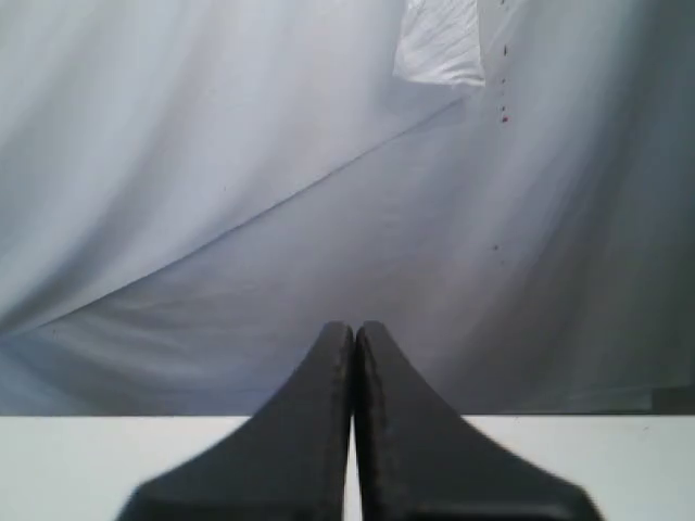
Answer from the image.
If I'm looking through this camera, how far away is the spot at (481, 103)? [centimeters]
98.2 centimeters

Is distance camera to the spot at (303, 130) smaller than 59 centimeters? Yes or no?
No

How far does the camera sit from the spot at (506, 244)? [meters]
1.097 meters

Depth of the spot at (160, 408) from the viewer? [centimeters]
129.4 centimeters

